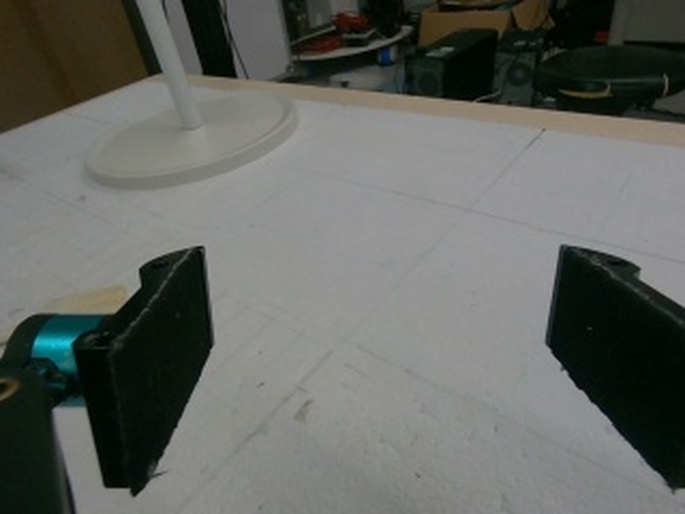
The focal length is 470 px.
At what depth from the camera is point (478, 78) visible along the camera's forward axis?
1767 mm

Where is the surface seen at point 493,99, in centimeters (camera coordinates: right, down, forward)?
(55.2, -57.7, 171.3)

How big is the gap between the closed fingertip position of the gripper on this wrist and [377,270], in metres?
0.141

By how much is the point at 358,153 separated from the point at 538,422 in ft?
0.848

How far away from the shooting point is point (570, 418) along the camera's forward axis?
170 millimetres

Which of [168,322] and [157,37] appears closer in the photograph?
[168,322]

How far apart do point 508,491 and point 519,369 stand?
52mm

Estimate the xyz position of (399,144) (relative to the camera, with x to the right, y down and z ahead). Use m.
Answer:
(0.046, -0.091, 0.378)

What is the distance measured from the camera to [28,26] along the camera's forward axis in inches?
63.26

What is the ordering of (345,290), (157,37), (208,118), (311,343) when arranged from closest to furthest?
1. (311,343)
2. (345,290)
3. (157,37)
4. (208,118)

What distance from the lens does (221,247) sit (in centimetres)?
29.5

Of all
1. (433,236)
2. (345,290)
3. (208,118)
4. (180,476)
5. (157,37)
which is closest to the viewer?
(180,476)

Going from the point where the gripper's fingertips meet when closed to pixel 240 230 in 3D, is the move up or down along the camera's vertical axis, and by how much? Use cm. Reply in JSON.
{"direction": "up", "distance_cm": 2.4}

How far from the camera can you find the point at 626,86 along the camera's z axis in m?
0.966

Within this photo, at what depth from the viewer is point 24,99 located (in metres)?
1.661

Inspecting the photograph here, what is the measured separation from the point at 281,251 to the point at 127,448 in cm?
21.6

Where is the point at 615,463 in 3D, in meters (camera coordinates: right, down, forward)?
(0.090, 0.069, 0.156)

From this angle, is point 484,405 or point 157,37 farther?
point 157,37

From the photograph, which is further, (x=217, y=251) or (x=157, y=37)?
(x=157, y=37)

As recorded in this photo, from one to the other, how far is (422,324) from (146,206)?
0.245 metres

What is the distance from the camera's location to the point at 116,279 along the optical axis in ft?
0.928

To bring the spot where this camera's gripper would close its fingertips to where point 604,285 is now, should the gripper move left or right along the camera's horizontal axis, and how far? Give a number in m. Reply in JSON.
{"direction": "right", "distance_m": 0.042}

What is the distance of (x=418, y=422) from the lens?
178 millimetres

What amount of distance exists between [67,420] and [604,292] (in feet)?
0.706

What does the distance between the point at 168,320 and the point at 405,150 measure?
310 mm

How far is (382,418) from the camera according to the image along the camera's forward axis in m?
0.181

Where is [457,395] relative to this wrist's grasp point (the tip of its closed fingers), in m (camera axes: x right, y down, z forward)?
(0.039, 0.048, 0.072)
